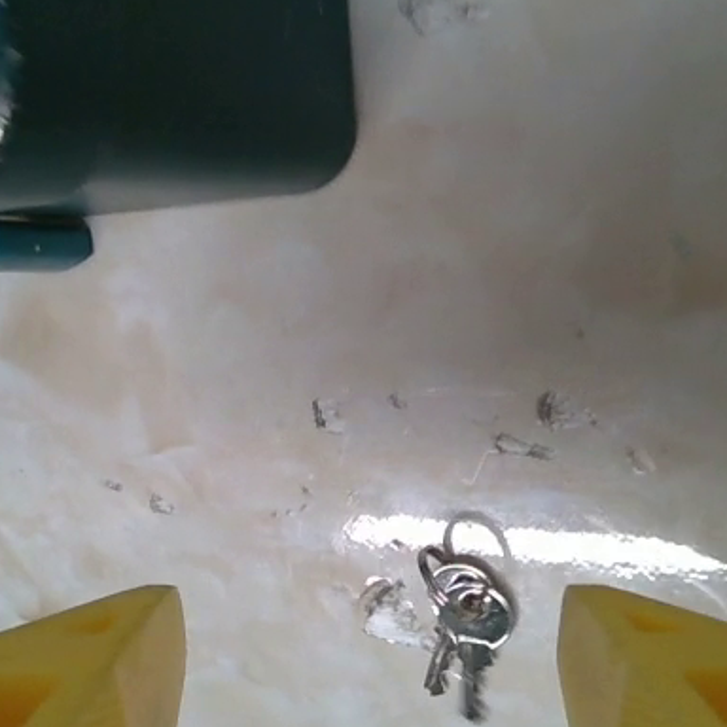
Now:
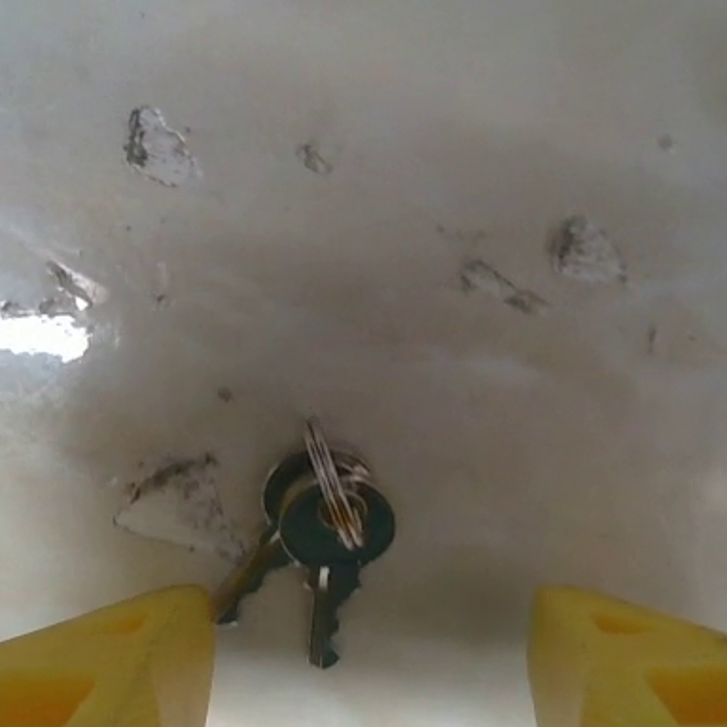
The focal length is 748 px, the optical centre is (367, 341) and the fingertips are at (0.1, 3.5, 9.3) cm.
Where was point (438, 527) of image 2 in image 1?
[543, 611]
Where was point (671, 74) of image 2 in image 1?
[566, 295]
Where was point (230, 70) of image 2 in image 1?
[347, 370]
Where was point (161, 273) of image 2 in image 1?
[347, 479]
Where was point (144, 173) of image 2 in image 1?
[326, 430]
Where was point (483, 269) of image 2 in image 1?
[506, 438]
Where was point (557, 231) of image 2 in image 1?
[539, 404]
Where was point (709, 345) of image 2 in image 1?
[679, 452]
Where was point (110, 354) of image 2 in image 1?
[337, 529]
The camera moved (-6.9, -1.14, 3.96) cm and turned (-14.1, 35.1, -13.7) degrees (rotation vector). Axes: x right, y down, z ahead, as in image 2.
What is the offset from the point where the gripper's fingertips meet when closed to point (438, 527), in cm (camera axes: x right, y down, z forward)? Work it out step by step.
In image 1: (543, 611)
Lens distortion: small
Without the rotation = (543, 611) rotated by (14.1, -35.1, 13.7) degrees = (23, 401)
Disparity in x = 23 − 438 = -415 px
Pixels from centre = 23 − 367 = -344 px
Depth = (focal length × move right − pixels from centre × move ahead) ÷ disparity = (748 × (-6.9) − (-344) × 3.96) ÷ (-415) = (-5161.2 − (-1362.24)) ÷ (-415) = -3798.96 ÷ (-415) = 9.2 cm
Right of the camera = (x − centre x) × depth ÷ focal length = (438 − 367) × 9.2 ÷ 748 = 0.9 cm
Down from the camera = (y − centre y) × depth ÷ focal length = (527 − 341) × 9.2 ÷ 748 = 2.3 cm
Offset = (right, down, depth) − fingertips = (0.9, 2.3, 9.2) − (0.1, 3.5, 9.3) = (0.8, -1.2, -0.1) cm
Between the fingers? maybe
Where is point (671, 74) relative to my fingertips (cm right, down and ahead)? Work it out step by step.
In image 1: (566, 295)
Lens distortion: small
Without the rotation = (566, 295) rotated by (14.1, -35.1, 13.7) degrees = (123, 90)
Disparity in x = 123 − 671 = -548 px
Pixels from centre = 123 − 367 = -244 px
Depth = (focal length × move right − pixels from centre × move ahead) ÷ disparity = (748 × (-6.9) − (-244) × 3.96) ÷ (-548) = (-5161.2 − (-966.24)) ÷ (-548) = -4194.96 ÷ (-548) = 7.7 cm
Right of the camera = (x − centre x) × depth ÷ focal length = (671 − 367) × 7.7 ÷ 748 = 3.1 cm
Down from the camera = (y − centre y) × depth ÷ focal length = (74 − 341) × 7.7 ÷ 748 = -2.7 cm
Offset = (right, down, depth) − fingertips = (3.1, -2.7, 7.7) − (0.1, 3.5, 9.3) = (3.0, -6.2, -1.6) cm
Between the fingers? no
